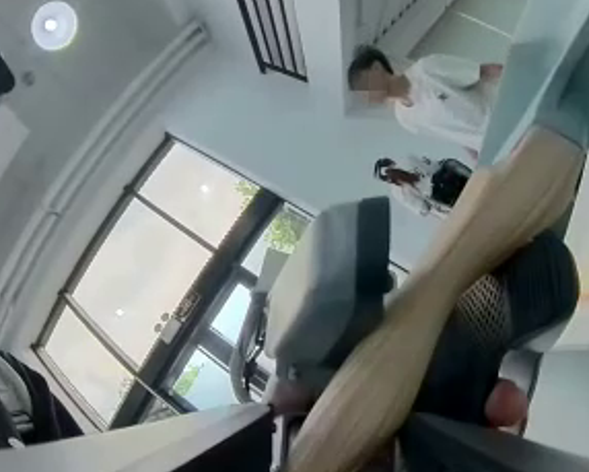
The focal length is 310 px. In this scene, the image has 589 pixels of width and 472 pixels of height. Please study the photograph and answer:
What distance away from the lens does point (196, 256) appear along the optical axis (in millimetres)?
3438

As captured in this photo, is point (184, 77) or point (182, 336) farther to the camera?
point (184, 77)

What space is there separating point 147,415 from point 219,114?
3.59 m

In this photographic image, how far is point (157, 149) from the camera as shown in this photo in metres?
4.02

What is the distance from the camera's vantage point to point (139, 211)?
3751 mm

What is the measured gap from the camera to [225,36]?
362.3 cm

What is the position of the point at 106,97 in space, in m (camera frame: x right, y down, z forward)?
(-2.365, -1.724, 3.497)

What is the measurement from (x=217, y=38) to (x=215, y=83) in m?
0.63

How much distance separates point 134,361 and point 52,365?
136.8cm

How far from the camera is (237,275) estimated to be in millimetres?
3301

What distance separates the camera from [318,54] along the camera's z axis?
2739 millimetres

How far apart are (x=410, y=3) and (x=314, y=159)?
112.97 inches

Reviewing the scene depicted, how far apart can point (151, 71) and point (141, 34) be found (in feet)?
1.65

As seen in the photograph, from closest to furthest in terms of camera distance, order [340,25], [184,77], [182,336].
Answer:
1. [340,25]
2. [182,336]
3. [184,77]

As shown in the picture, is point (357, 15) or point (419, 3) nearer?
point (357, 15)

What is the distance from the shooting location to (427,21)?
3582 millimetres

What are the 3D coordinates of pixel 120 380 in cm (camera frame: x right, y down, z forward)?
(-204.6, 162.1, 318.8)

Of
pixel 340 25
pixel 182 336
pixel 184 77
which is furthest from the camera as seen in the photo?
pixel 184 77

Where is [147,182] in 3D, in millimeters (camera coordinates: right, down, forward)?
(-1902, -699, 3876)

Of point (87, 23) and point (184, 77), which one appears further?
point (184, 77)

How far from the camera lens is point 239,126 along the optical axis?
3.62 m

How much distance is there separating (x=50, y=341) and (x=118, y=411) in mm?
1440

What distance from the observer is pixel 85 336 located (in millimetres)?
3412
